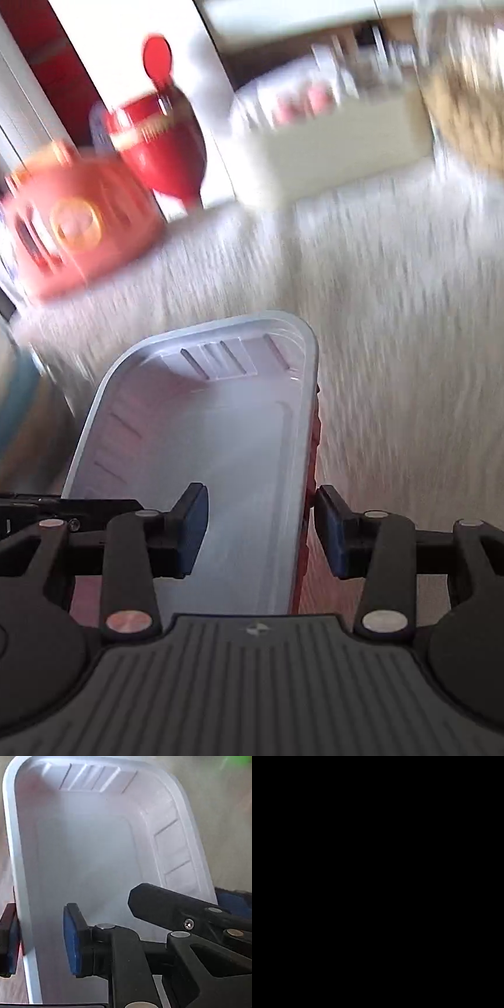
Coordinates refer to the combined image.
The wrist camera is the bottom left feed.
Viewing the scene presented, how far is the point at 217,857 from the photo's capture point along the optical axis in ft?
1.347

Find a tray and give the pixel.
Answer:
(99, 839)

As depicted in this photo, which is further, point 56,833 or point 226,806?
point 226,806

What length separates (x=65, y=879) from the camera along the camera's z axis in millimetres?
170

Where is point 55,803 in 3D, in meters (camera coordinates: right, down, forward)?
(-0.038, -0.042, 0.178)

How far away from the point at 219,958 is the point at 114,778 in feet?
0.435

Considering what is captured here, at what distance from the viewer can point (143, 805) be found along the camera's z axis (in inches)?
7.89

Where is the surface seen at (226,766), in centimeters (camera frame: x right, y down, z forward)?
(18.7, -19.5, 56.9)

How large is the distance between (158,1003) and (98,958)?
1.39 inches

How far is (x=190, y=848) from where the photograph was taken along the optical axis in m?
0.191

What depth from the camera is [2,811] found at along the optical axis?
27.2 cm

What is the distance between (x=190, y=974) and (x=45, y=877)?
104mm

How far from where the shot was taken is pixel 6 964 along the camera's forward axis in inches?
3.77

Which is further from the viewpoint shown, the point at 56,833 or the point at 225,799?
the point at 225,799

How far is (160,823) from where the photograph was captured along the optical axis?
0.198 m

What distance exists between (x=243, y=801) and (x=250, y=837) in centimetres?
7.8

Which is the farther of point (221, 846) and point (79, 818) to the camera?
point (221, 846)

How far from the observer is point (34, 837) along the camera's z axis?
6.55 inches
